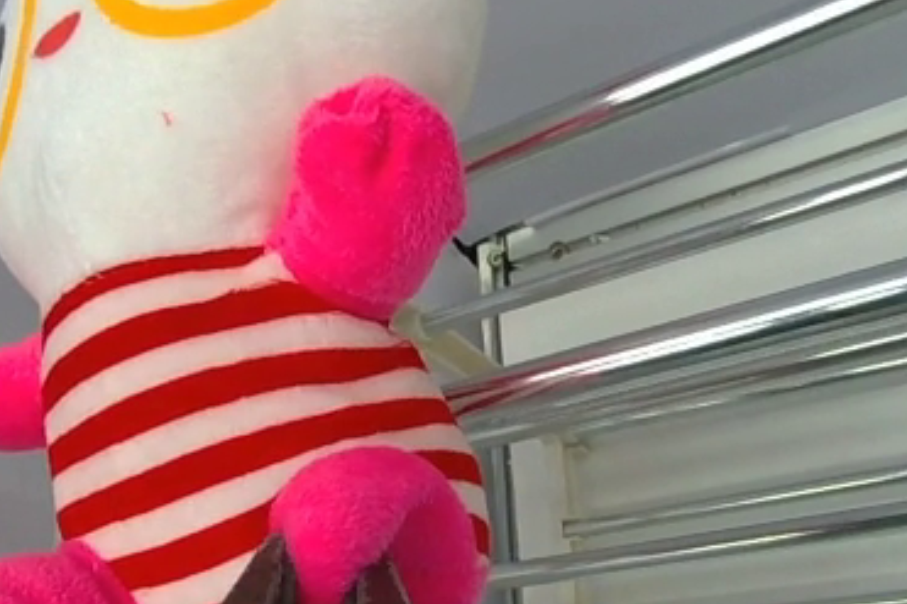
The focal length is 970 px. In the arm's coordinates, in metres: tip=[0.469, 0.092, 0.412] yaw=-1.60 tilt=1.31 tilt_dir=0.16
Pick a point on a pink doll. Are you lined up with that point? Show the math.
Pink doll: pixel (228, 216)
Where the gripper would land if lowered vertically: (336, 556)
Gap right in the picture ≈ -0.001 m
Gap up in the picture ≈ 0.047 m
Picture right, in the arm's axes = (cos(yaw), sin(yaw)) = (cos(-1.60), sin(-1.60)) = (-0.029, -1.000)
Picture up, in the arm's axes = (-sin(yaw), cos(yaw)) = (1.000, -0.029)
Move = gap right * picture right + gap up * picture up = -0.001 * (-0.029, -1.000) + 0.047 * (1.000, -0.029) = (0.047, 0.000) m
Target = tip + move = (0.469, 0.092) + (0.047, 0.000) = (0.516, 0.092) m
Length of the move = sqrt(0.047^2 + 0.000^2) = 0.047 m
Lined up (within 0.02 m)? 0.047 >= 0.02, so no
